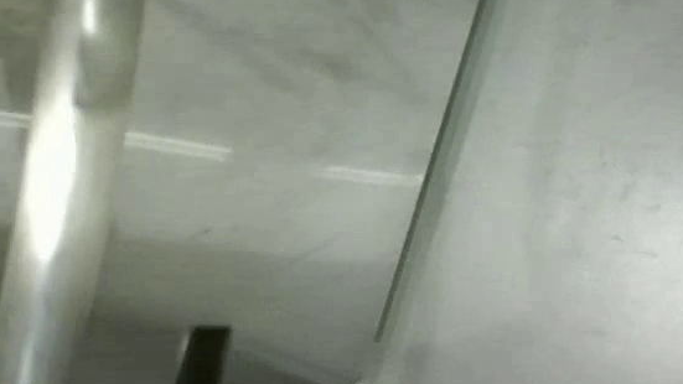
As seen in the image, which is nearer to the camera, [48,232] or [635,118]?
[48,232]

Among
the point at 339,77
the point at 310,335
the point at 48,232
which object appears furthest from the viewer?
the point at 310,335

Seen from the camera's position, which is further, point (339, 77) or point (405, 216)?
point (405, 216)

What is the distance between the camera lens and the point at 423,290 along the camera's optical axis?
3.414ft

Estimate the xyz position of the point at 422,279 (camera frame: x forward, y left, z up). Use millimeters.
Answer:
(1040, -92, -101)

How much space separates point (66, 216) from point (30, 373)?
0.162ft

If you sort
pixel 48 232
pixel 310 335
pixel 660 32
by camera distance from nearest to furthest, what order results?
pixel 48 232 → pixel 310 335 → pixel 660 32

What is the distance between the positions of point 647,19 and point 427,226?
31.1cm

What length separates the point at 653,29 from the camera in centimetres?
92.7

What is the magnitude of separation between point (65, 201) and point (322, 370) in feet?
2.019

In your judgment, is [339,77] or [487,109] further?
[487,109]

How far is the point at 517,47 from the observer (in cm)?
97.4

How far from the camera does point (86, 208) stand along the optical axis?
26.3cm

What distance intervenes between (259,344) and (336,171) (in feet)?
0.475

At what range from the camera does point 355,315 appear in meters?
0.883

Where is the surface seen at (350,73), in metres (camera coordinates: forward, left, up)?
(0.655, -0.006, 0.083)

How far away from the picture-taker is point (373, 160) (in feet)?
2.538

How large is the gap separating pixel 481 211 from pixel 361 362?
0.699 feet

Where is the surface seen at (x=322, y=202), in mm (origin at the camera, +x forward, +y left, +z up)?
(695, 14, -9)

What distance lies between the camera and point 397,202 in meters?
0.890

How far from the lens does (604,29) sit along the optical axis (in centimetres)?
94.3

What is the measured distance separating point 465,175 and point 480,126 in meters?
0.055

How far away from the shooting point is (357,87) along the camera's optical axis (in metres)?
0.680
